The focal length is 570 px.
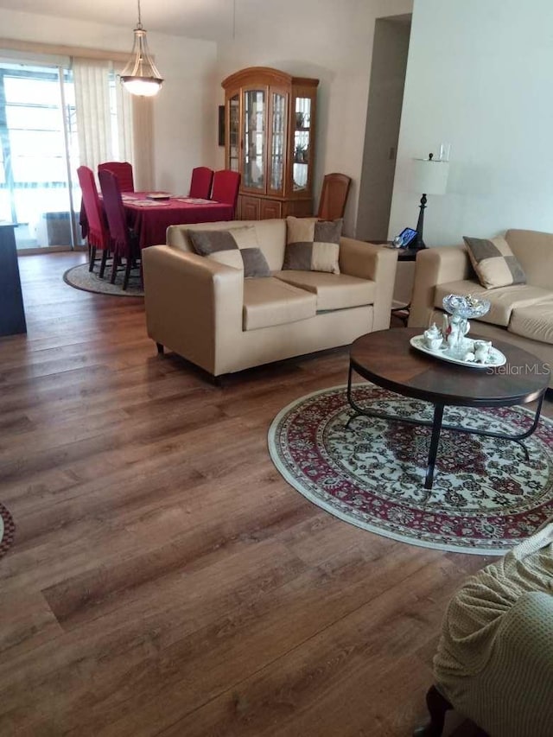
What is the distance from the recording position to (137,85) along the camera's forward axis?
5.13 m

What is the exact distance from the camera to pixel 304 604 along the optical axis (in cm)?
179

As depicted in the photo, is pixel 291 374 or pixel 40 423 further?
pixel 291 374

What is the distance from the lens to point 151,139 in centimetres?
736

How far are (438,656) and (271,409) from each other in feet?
6.21

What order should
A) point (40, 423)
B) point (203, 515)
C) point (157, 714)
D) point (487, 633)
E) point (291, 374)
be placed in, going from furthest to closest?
point (291, 374) → point (40, 423) → point (203, 515) → point (157, 714) → point (487, 633)

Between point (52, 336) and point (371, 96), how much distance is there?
12.4ft

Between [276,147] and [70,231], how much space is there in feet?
9.22

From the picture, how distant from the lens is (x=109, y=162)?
21.6ft

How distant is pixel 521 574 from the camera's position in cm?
133

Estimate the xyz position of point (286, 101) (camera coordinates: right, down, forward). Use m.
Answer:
(0.11, -2.84, 6.06)

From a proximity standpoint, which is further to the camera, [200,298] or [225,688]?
[200,298]

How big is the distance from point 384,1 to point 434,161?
6.87 ft

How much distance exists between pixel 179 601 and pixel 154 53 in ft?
23.6

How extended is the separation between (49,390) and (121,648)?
1936 millimetres

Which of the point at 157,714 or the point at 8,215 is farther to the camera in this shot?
the point at 8,215

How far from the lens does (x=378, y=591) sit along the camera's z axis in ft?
6.10

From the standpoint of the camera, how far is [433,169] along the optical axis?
4078 millimetres

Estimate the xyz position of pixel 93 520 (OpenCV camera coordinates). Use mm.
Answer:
(-686, 571, 2141)

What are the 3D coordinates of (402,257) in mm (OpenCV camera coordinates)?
(950, -842, 4309)

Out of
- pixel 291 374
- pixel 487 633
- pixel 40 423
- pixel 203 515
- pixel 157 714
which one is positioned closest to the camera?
pixel 487 633

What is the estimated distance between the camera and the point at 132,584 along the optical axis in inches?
72.6

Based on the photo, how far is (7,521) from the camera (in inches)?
83.3
